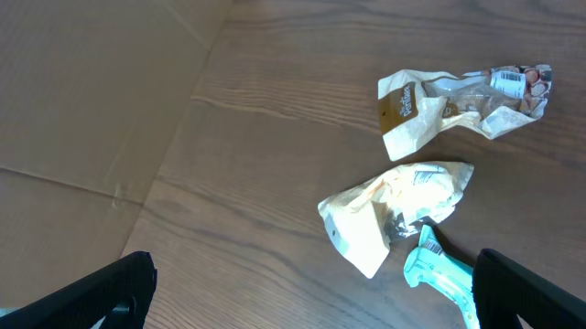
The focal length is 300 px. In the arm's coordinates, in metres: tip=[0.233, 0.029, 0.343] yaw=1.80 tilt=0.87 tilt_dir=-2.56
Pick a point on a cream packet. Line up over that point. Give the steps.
Cream packet: pixel (489, 100)
Spot straight below the gripper: (390, 270)
Error right in the picture ≈ 0.145 m
Error up in the picture ≈ 0.204 m
Picture right, in the arm's axes = (cos(yaw), sin(yaw)) = (cos(1.80), sin(1.80)) = (-0.227, 0.974)
Picture up, in the arm's axes = (-sin(yaw), cos(yaw)) = (-0.974, -0.227)
Move = error right * picture right + error up * picture up = 0.145 * (-0.227, 0.974) + 0.204 * (-0.974, -0.227) = (-0.232, 0.095) m
Target = tip + move = (0.233, 0.029) + (-0.232, 0.095) = (0.001, 0.124) m
Distance to move = sqrt((-0.232)^2 + 0.095^2) = 0.251 m
Lined up before moving (within 0.02 m)? 0.251 >= 0.02, so no
